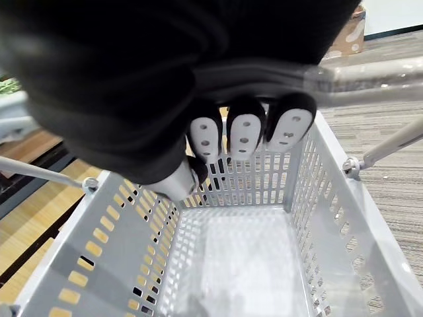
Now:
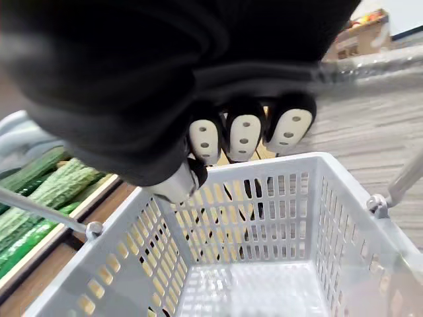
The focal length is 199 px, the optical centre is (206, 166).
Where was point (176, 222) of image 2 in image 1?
hidden
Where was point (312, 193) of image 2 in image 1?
hidden
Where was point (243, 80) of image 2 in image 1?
on the gripper
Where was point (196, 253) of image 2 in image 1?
hidden
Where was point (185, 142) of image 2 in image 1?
on the gripper
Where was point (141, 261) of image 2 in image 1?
hidden
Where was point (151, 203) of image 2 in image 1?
hidden
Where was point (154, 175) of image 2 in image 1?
on the gripper
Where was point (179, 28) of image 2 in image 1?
on the gripper
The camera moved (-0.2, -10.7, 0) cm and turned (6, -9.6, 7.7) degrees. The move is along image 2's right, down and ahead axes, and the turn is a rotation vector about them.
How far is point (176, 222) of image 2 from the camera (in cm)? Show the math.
In image 1: hidden, so can't triangulate
Estimated depth ≈ 31.9 cm
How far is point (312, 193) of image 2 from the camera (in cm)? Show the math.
In image 1: hidden, so can't triangulate
Estimated depth ≈ 26.4 cm
